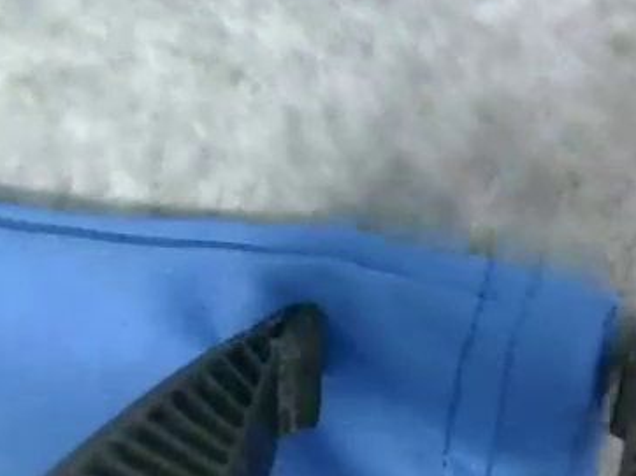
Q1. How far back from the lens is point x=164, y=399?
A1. 10.5 cm

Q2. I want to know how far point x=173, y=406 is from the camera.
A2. 10.5 cm

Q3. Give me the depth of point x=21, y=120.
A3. 13.2 cm

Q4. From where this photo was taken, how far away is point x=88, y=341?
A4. 13.7 cm

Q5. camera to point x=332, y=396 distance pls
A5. 13.2 cm

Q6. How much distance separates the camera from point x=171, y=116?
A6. 12.9 cm

